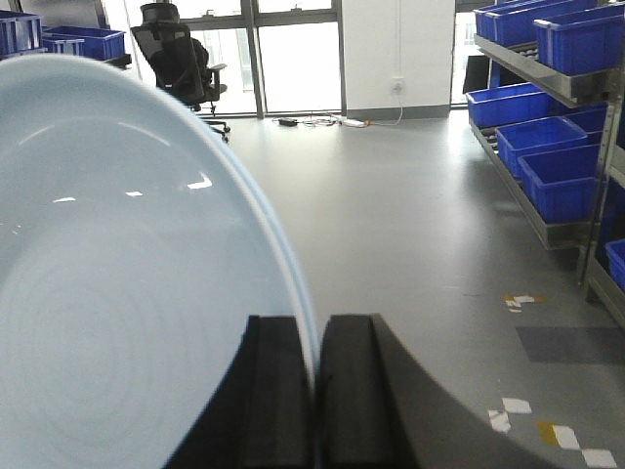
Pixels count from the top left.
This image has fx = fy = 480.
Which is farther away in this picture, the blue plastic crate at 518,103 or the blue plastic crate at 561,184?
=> The blue plastic crate at 518,103
